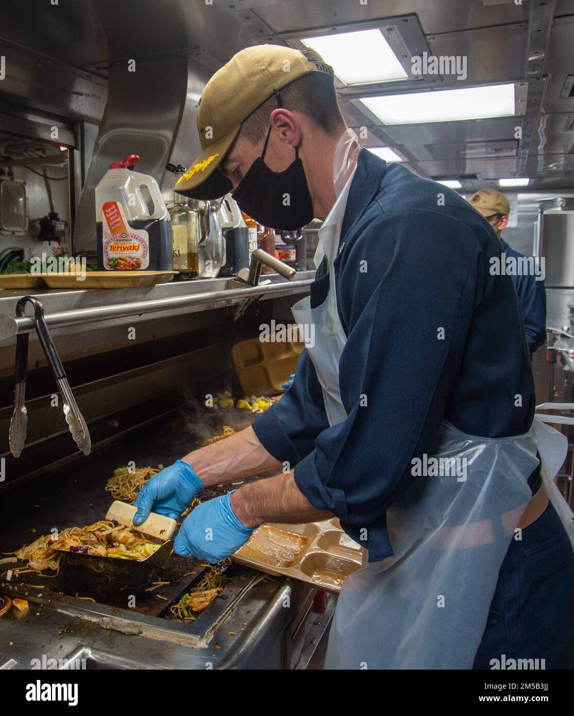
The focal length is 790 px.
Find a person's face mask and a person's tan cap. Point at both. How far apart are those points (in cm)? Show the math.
Person's face mask: at (276, 194), depth ≈ 120.8 cm
Person's tan cap: at (238, 107), depth ≈ 115.4 cm
Difference across the image ≈ 12.7 cm
Depth difference = 120.8 - 115.4 = 5.4 cm
Straight-line distance = √(difference across the image² + depth difference²) = √(12.7² + 5.4²) = 13.8 cm
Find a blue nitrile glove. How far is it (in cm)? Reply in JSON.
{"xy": [211, 531], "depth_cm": 119.7}
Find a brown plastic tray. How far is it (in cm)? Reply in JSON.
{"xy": [304, 553], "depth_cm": 139.3}
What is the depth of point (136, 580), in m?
1.337
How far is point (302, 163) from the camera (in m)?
1.164
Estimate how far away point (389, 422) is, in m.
1.005
